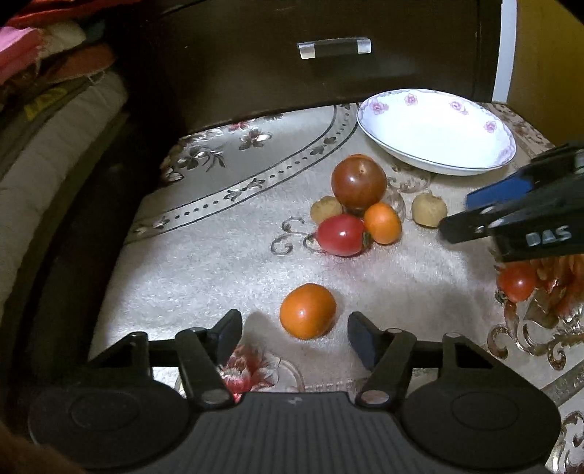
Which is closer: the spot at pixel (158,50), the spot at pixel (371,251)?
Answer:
The spot at pixel (371,251)
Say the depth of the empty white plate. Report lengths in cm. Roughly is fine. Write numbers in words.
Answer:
Twenty-eight centimetres
